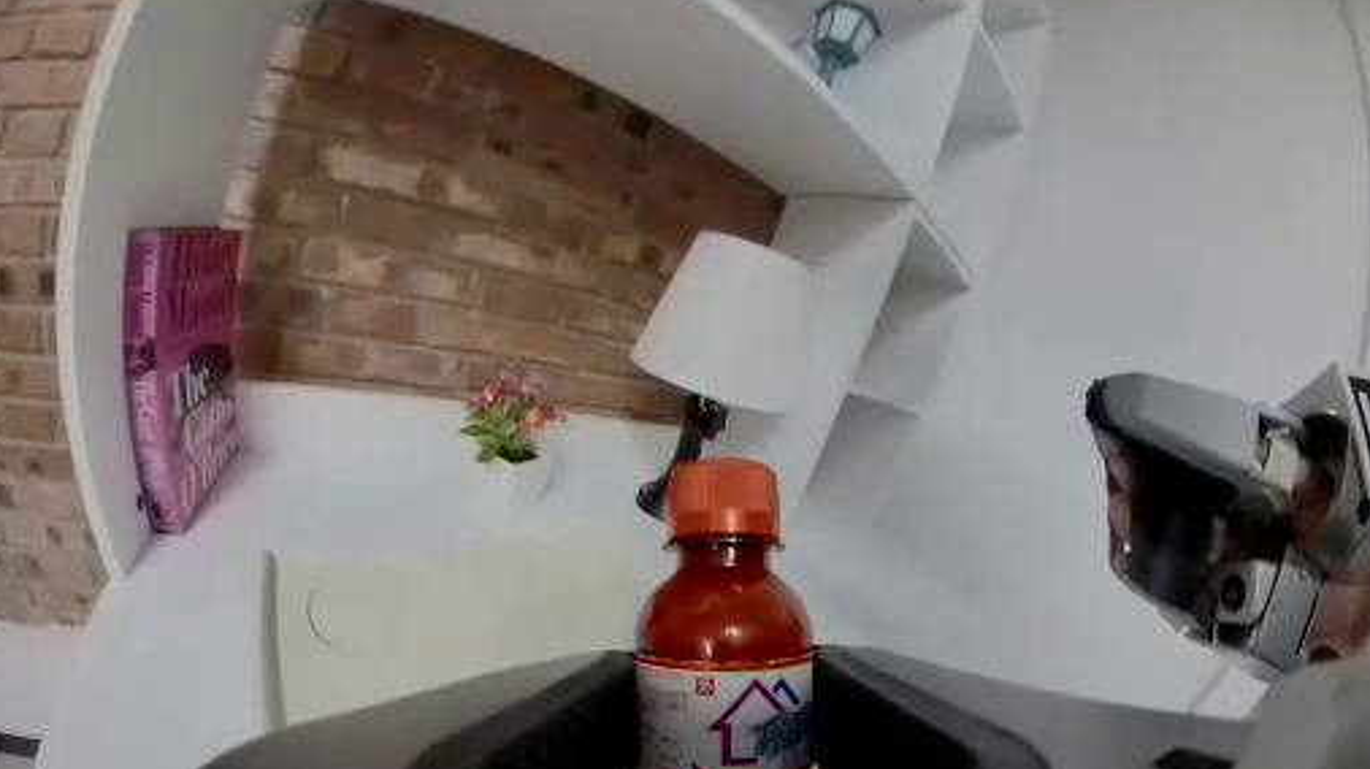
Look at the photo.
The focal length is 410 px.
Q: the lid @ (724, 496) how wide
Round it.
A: 2 centimeters
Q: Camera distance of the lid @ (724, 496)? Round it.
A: 11 centimeters
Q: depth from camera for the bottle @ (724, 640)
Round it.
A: 10 centimeters
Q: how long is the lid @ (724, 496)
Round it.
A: 3 centimeters
